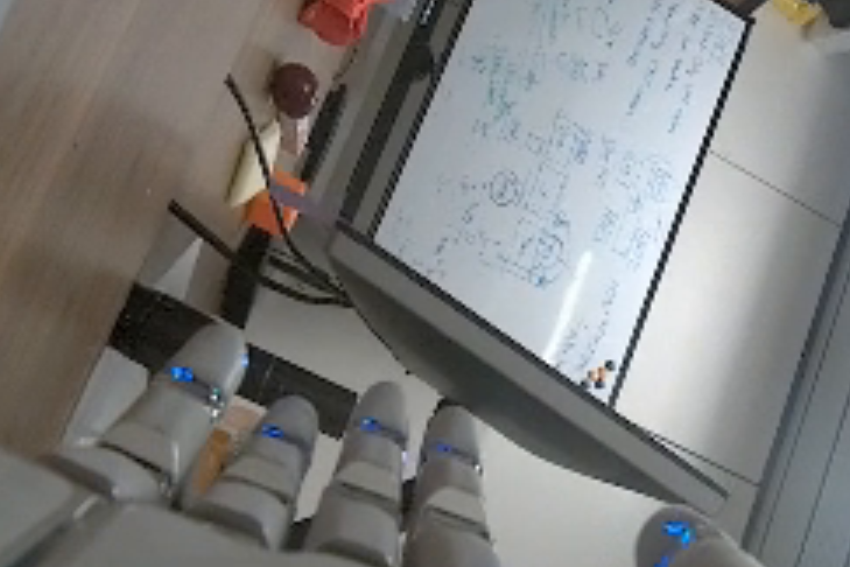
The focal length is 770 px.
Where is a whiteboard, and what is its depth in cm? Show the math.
Pixel: (550, 169)
Opposite edges: (438, 86), (684, 187)
Span in pixels = √((684 - 438)² + (187 - 86)²) = 266 px
Real span ≈ 71.0 cm
Depth = focal length · real span / span in pixels = 770 · 71.0 / 266 = 205.5 cm
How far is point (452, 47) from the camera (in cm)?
202.1
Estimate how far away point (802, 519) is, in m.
2.179
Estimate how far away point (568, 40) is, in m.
2.075
